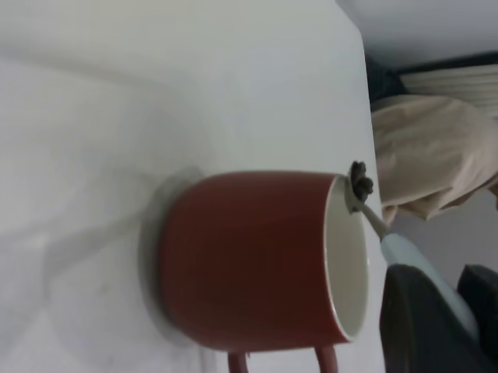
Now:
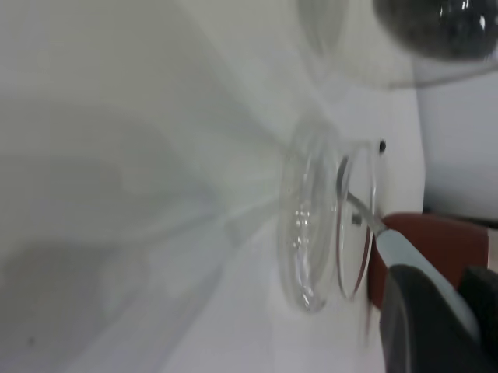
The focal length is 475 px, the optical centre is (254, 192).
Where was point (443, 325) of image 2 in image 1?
on the gripper
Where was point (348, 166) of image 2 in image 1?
out of view
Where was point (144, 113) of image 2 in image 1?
out of view
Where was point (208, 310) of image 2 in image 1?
out of view
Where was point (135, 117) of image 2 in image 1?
out of view
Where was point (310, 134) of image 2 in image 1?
out of view
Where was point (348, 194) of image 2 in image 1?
out of view
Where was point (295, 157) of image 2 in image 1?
out of view
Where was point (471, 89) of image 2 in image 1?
out of view
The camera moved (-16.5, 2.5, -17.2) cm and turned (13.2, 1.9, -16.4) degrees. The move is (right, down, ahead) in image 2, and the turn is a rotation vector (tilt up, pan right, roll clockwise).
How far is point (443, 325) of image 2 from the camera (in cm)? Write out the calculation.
Same point in image 1: it moves with the camera, so can't triangulate
Estimated depth: about 9.4 cm
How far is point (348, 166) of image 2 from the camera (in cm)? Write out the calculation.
Same point in image 1: out of view, so can't triangulate
Estimated depth: about 29.9 cm
